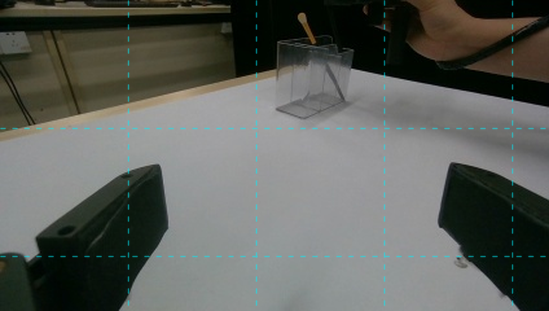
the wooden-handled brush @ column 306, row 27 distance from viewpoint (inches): 17.4
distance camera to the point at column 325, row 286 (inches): 7.1
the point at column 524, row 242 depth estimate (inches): 2.7
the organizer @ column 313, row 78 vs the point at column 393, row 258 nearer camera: point at column 393, row 258
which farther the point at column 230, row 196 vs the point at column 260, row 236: point at column 230, row 196
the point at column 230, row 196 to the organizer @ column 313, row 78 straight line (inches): 8.6
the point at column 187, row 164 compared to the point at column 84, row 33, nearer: point at column 187, row 164
